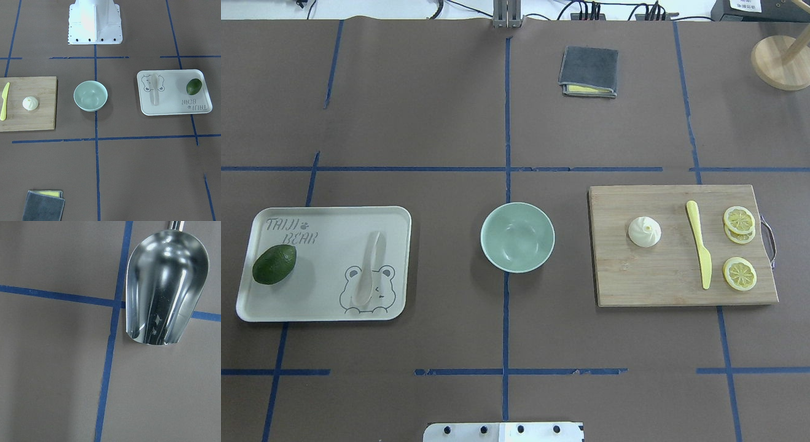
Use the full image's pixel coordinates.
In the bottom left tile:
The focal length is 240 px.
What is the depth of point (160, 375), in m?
0.335
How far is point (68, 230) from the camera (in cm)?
34.7
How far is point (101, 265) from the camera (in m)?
0.343
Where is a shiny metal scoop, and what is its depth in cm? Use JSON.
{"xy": [167, 292], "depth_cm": 30.2}
